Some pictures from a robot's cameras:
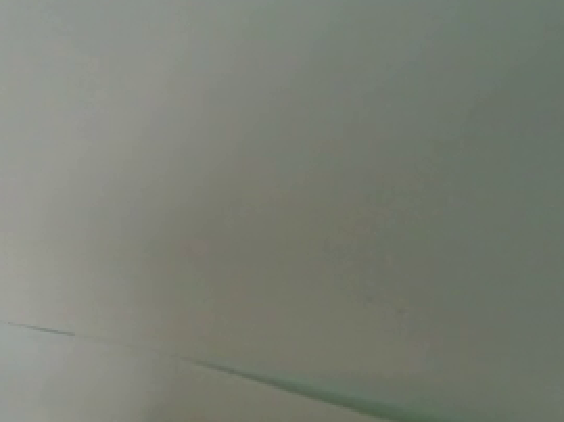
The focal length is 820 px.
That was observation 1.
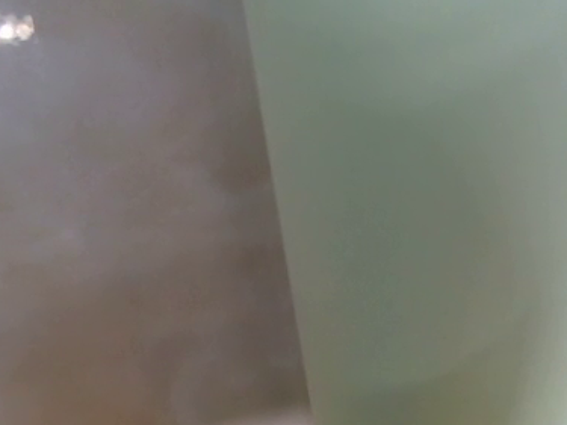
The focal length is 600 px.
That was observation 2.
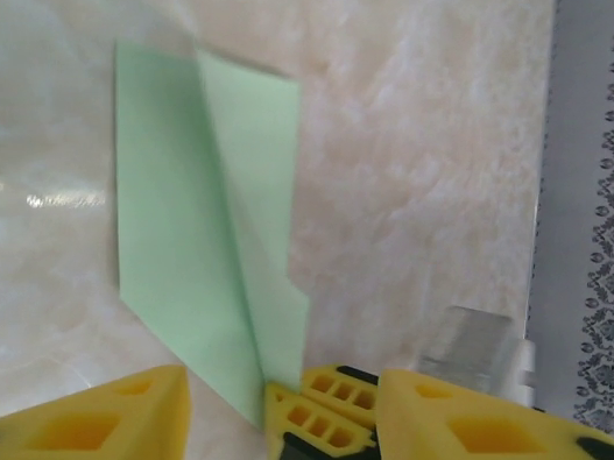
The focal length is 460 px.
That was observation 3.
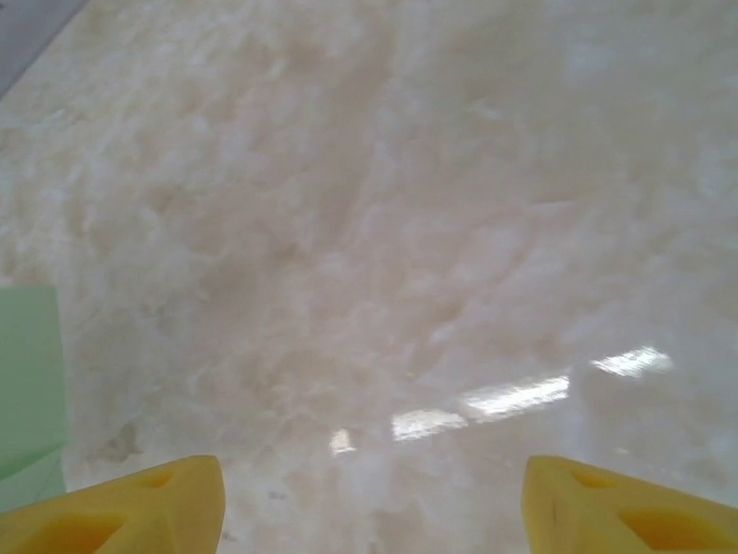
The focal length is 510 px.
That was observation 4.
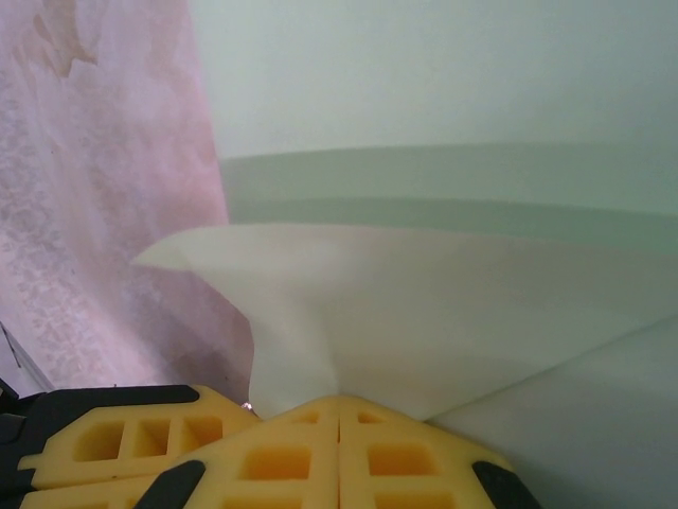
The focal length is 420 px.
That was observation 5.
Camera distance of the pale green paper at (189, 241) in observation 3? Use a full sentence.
The estimated depth of the pale green paper at (189, 241) in observation 3 from the camera is 19.6 cm.

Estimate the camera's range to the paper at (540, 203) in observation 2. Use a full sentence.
The camera sees the paper at (540, 203) in observation 2 at a depth of 8.2 cm.

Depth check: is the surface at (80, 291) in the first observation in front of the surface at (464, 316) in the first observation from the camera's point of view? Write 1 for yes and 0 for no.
0

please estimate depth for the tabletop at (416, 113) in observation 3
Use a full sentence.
The tabletop at (416, 113) in observation 3 appears at a camera distance of 32.3 cm.

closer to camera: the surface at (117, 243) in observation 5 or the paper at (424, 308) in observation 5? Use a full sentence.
Between the surface at (117, 243) in observation 5 and the paper at (424, 308) in observation 5, the one that comes first in depth is the paper at (424, 308) in observation 5.

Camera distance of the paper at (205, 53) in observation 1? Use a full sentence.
The paper at (205, 53) in observation 1 has a depth from the camera of 6.2 cm.

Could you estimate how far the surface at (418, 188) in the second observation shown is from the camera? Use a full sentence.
The camera is separated from the surface at (418, 188) in the second observation shown by 7.7 cm.

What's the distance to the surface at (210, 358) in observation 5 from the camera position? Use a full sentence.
From where the picture was taken, the surface at (210, 358) in observation 5 is about 12.8 cm away.

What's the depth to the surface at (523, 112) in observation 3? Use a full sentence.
The z-distance from the camera to the surface at (523, 112) in observation 3 is 47.8 cm.

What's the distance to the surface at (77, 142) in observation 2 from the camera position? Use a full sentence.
The distance between the lens and the surface at (77, 142) in observation 2 is 6.9 cm.

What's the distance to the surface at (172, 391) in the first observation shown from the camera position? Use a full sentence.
The distance between the lens and the surface at (172, 391) in the first observation shown is 7.5 cm.

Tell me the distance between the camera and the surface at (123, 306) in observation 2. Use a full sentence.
Measured from the camera, the surface at (123, 306) in observation 2 is 7.7 cm away.

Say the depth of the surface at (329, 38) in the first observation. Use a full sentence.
The camera is separated from the surface at (329, 38) in the first observation by 5.7 cm.

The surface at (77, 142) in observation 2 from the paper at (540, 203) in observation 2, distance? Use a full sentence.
Between the surface at (77, 142) in observation 2 and the paper at (540, 203) in observation 2, the distance is 6.1 cm.

